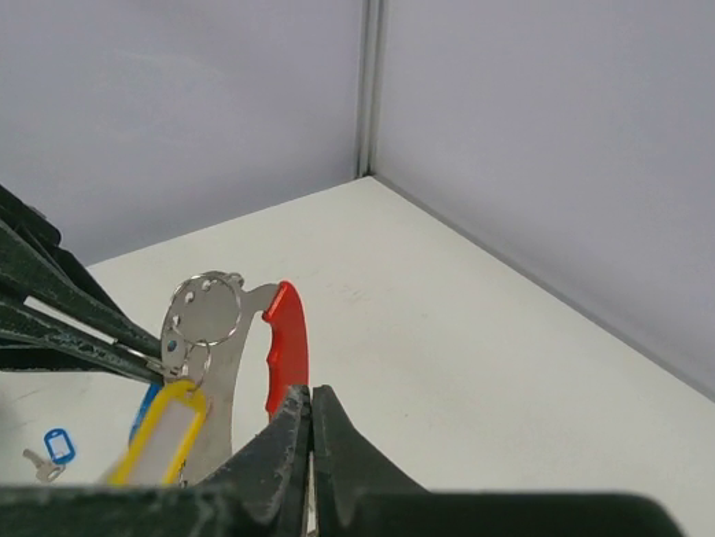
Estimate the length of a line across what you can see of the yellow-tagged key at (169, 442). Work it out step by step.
Physical span ≈ 1.9 cm
Opposite edges: (141, 426), (187, 453)
Span in pixels = √((187 - 141)² + (453 - 426)²) = 53 px
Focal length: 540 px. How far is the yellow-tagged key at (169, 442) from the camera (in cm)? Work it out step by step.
Depth = focal length · physical span / span in pixels = 540 · 1.9 / 53 = 19.4 cm
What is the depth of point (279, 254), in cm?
79.6
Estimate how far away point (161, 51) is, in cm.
71.6
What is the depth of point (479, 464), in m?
0.53
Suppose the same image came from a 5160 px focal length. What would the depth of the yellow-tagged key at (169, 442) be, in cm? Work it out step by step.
Depth = focal length · physical span / span in pixels = 5160 · 1.9 / 53 = 185.0 cm
